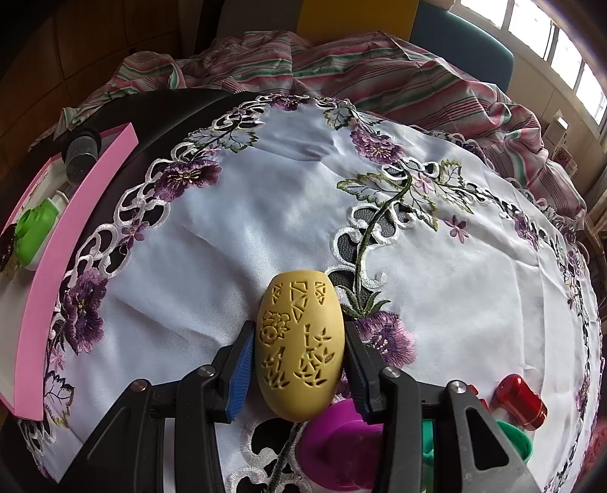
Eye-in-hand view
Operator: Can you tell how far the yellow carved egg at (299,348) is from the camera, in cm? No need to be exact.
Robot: 9 centimetres
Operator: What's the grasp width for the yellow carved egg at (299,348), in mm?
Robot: 40 millimetres
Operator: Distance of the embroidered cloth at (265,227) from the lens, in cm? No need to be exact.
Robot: 15 centimetres
